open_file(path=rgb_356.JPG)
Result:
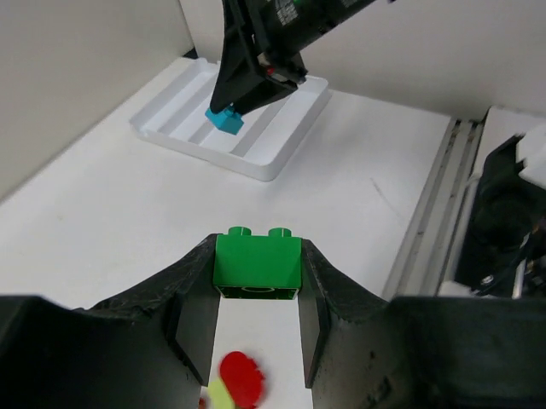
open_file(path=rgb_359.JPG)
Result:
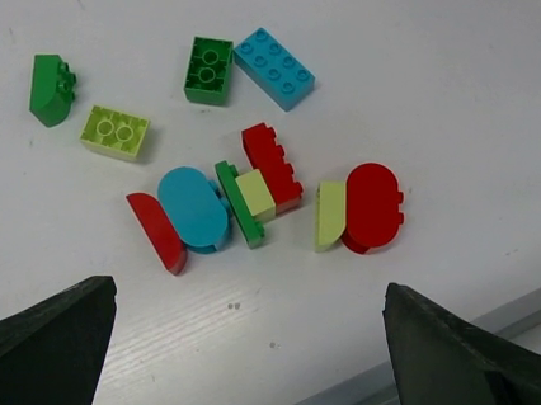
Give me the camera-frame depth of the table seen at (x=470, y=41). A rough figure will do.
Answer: Approximately 44 centimeters
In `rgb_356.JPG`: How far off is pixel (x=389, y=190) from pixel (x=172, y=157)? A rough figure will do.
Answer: Approximately 41 centimeters
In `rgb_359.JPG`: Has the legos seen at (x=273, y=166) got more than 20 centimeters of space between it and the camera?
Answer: Yes
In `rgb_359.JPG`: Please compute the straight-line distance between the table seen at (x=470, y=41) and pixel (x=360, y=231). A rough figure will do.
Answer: Approximately 21 centimeters
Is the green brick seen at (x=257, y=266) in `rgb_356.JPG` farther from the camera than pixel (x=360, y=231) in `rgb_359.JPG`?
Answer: No
